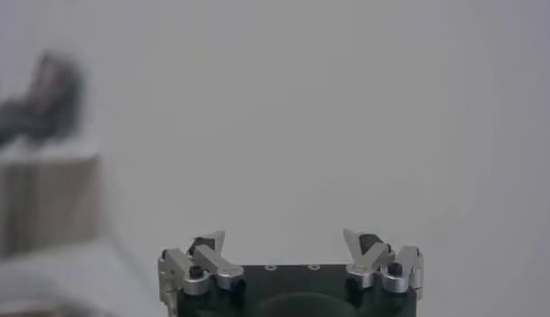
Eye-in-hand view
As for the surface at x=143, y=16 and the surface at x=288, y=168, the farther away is the surface at x=143, y=16.
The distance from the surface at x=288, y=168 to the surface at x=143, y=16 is 53.5 centimetres.
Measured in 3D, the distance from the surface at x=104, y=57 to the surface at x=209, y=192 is 54.9 centimetres.
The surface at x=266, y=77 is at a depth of 46.3 centimetres.
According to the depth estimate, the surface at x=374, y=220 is 35.6 centimetres from the camera.
